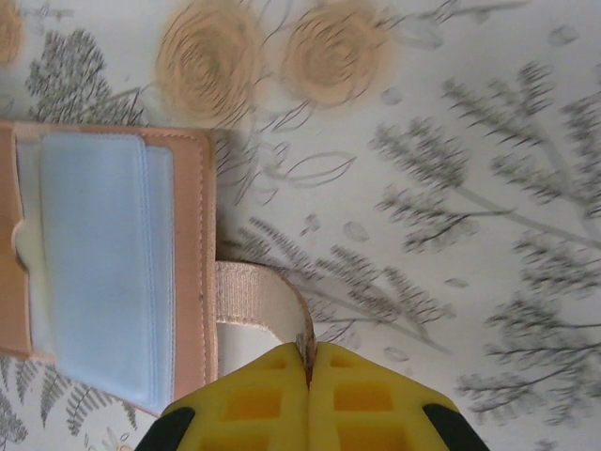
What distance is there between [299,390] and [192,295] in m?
0.058

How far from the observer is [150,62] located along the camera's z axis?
0.402 feet

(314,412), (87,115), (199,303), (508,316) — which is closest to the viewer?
(314,412)

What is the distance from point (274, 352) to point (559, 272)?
0.228 feet

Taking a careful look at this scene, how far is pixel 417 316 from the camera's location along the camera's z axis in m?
0.100

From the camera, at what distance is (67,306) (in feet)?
0.457

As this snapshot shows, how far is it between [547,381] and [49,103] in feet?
0.633

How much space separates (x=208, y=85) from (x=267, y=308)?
73 millimetres

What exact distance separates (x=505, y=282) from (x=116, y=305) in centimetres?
12.3

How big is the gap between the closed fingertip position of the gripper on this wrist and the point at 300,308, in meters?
0.015

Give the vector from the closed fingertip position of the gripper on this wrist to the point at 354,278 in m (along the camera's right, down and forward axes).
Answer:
(0.014, -0.020, 0.013)

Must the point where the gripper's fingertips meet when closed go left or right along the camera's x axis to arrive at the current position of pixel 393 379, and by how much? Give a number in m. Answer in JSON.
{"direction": "right", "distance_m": 0.017}

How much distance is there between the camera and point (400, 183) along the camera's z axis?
0.097m

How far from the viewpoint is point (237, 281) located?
0.119 metres

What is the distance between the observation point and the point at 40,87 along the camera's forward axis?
0.479ft

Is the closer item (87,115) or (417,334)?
(417,334)

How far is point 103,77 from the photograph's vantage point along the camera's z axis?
0.132 metres

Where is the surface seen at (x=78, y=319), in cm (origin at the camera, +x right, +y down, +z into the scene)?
(-8.6, 3.6, 13.8)

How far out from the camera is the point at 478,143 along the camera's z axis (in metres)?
0.088

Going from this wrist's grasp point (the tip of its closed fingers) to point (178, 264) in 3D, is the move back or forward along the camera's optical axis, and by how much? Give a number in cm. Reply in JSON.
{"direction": "forward", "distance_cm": 2.2}

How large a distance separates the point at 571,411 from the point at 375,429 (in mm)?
63

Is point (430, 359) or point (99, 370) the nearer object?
point (430, 359)

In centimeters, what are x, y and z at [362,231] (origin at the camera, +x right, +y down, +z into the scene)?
(1.6, 0.2, 10.3)

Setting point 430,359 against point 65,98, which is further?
point 65,98

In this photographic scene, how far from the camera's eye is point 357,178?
10.1cm

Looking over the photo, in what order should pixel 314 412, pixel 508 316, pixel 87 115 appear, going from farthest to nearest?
1. pixel 87 115
2. pixel 508 316
3. pixel 314 412

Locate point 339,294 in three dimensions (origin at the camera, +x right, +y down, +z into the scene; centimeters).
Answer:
(1.1, 2.0, 10.9)
